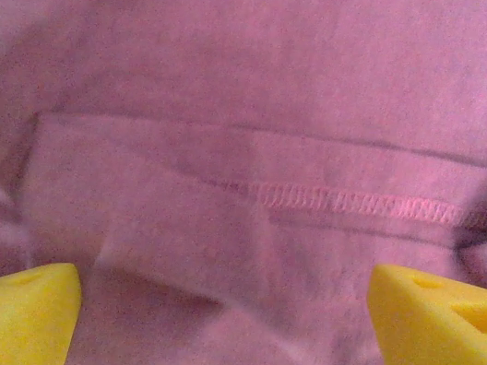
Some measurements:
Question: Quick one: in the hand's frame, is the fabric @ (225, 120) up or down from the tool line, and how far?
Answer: The gripper should go 0.034 meters up.

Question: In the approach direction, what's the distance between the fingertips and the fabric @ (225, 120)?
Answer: That'd be 0.030 meters.

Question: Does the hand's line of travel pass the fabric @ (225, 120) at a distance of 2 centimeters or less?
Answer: No

